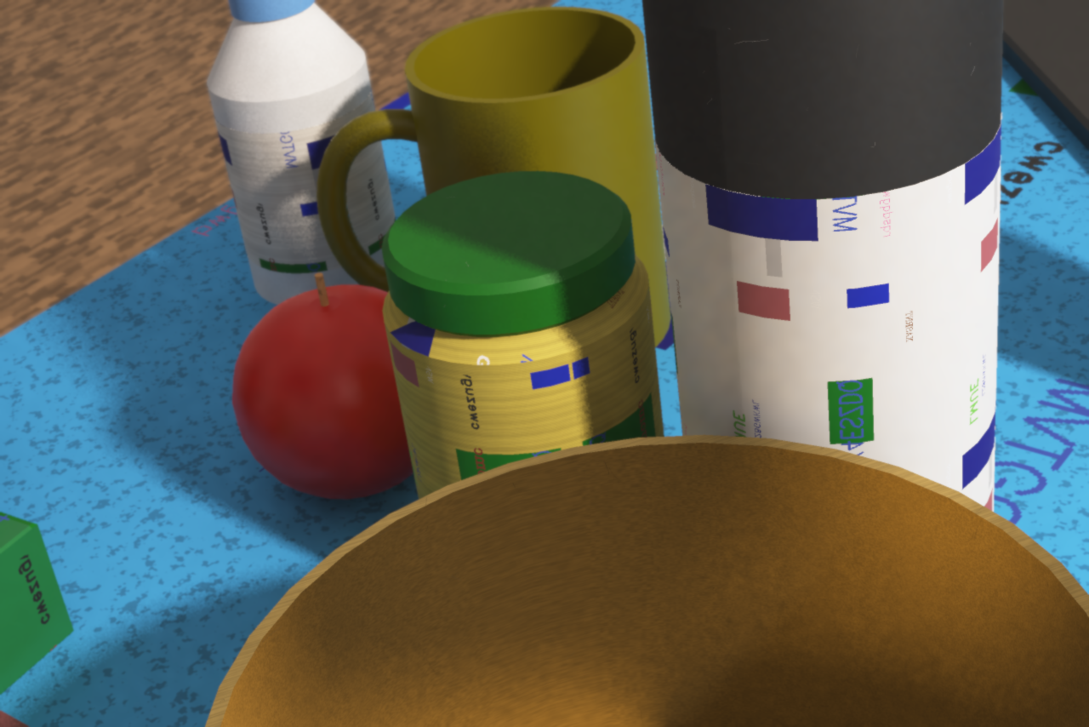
Q: How far apart are the spot at (337, 427) and the spot at (496, 61) in real space, point to point? Answer in a sentence.
A: Measured point to point, the spot at (337, 427) and the spot at (496, 61) are 16.1 cm apart.
Q: What is the direct line distance between the spot at (488, 674) and the spot at (644, 590)? Answer in a sentence.
A: The distance from the spot at (488, 674) to the spot at (644, 590) is 4.1 cm.
Q: How long would a straight line from the spot at (176, 99) to the spot at (494, 699) be? Answer in a sentence.
A: Between the spot at (176, 99) and the spot at (494, 699), the distance is 233.8 cm.
Q: What's farther from the viewpoint: the spot at (496, 61) or the spot at (488, 674)? Answer in a sentence.
A: Out of the spot at (496, 61) and the spot at (488, 674), the one further from the camera is the spot at (496, 61).
Q: Is the distance from the camera to the spot at (176, 99) greater than the distance to the spot at (890, 370)? (Y/N)
A: Y
Q: Which is farther out, the spot at (337, 427) or the spot at (644, 590)? Answer in a sentence.
A: Between the spot at (337, 427) and the spot at (644, 590), the greater distance from the camera belongs to the spot at (337, 427).
Q: What's the distance to the spot at (494, 699) from the camera position? Answer in a sentence.
A: Along the camera's viewing axis, the spot at (494, 699) is 41.4 cm out.
